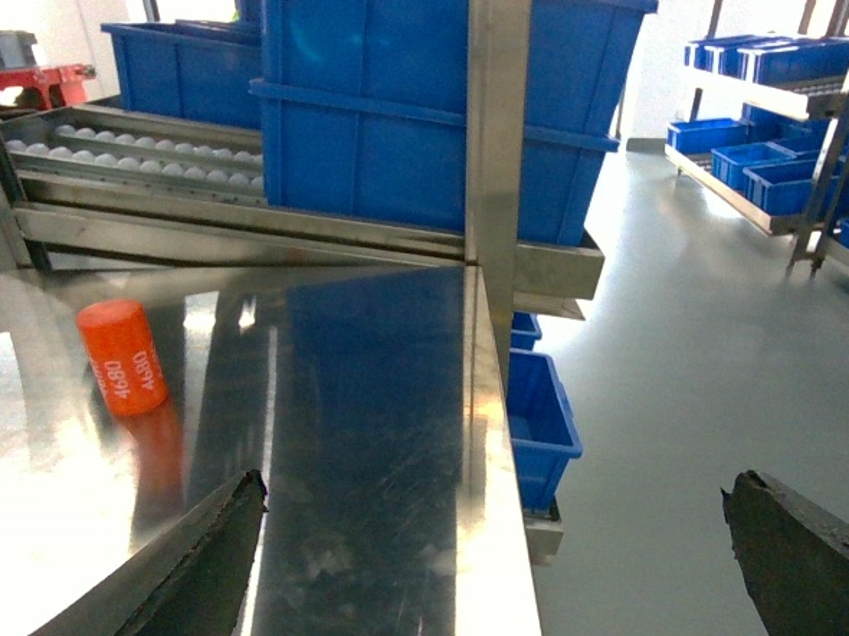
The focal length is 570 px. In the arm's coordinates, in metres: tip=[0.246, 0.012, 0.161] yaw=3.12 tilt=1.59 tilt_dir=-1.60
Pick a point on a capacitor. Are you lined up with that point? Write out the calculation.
Capacitor: pixel (121, 359)
Going straight down, the gripper lands: below the picture
Gap right in the picture ≈ -0.257 m
Gap up in the picture ≈ 0.303 m
Picture right, in the arm's axes = (cos(yaw), sin(yaw)) = (cos(3.12), sin(3.12)) = (-1.000, 0.022)
Picture up, in the arm's axes = (-sin(yaw), cos(yaw)) = (-0.022, -1.000)
Move = gap right × picture right + gap up × picture up = -0.257 × (-1.000, 0.022) + 0.303 × (-0.022, -1.000) = (0.250, -0.309) m
New position = tip + move = (0.246, 0.012) + (0.250, -0.309) = (0.496, -0.297) m
Length of the move = √(0.250² + (-0.309)²) = 0.397 m
Lined up (within 0.02 m)? 0.397 ≥ 0.02, so no
